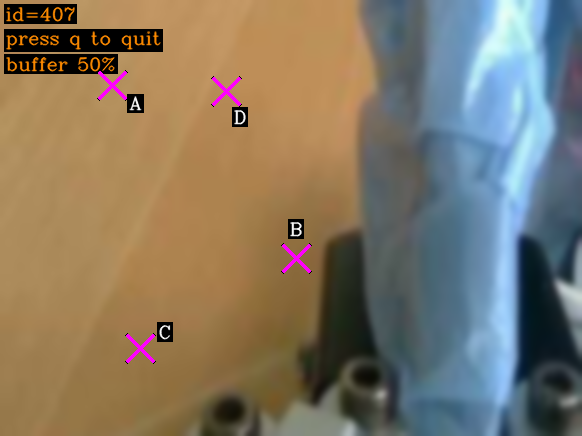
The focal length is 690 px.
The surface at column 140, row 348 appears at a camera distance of 47.7 centimeters.
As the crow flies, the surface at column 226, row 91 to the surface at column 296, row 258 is 12.5 centimeters.
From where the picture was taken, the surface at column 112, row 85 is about 56.1 centimeters away.
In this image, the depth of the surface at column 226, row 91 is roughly 54.6 centimeters.
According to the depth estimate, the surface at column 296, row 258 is 48.7 centimeters from the camera.
